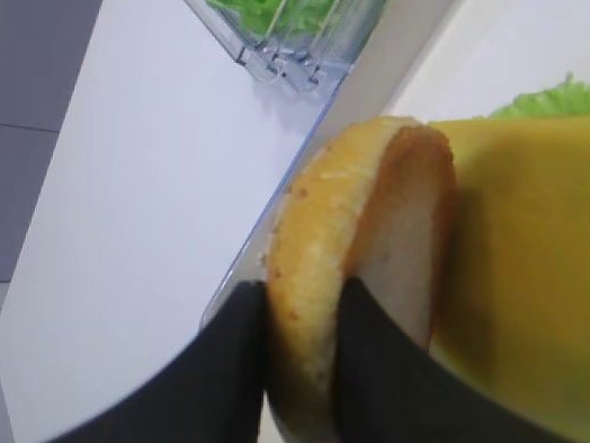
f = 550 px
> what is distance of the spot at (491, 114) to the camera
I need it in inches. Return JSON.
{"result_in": 8.5}
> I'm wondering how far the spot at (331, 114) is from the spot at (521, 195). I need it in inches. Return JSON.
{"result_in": 4.7}
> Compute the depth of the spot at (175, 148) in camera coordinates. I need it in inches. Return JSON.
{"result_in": 15.7}
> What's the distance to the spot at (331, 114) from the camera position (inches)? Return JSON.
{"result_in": 9.9}
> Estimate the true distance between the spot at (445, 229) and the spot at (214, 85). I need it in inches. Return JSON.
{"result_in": 9.4}
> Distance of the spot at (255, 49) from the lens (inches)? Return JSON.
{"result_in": 8.4}
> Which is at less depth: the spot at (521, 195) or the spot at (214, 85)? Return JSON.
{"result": "spot at (521, 195)"}
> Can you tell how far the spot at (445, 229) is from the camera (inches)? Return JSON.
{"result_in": 6.4}
